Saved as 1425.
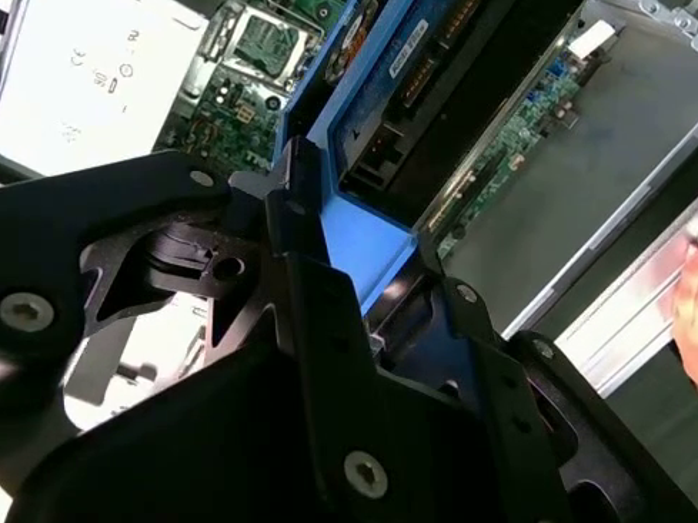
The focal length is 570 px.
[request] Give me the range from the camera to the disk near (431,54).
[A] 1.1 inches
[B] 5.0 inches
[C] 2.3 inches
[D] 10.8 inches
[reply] [B] 5.0 inches
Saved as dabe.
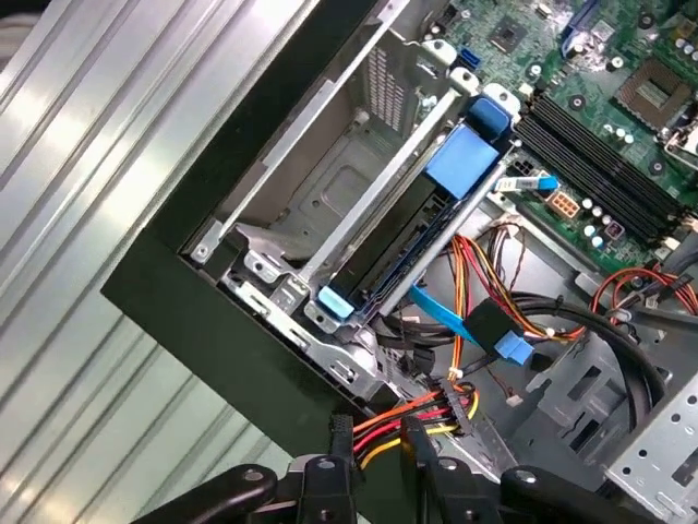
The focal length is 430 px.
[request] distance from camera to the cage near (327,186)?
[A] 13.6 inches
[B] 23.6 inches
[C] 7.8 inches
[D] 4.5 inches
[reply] [A] 13.6 inches
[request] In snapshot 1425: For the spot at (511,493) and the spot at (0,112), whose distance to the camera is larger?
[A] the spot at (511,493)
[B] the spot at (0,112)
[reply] [B] the spot at (0,112)
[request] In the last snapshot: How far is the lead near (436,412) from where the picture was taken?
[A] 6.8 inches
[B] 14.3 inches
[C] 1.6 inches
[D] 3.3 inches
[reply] [A] 6.8 inches
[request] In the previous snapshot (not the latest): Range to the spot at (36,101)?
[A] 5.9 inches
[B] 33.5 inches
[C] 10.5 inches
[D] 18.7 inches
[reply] [C] 10.5 inches
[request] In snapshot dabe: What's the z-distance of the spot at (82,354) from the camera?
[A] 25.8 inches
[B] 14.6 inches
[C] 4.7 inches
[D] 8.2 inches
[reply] [B] 14.6 inches
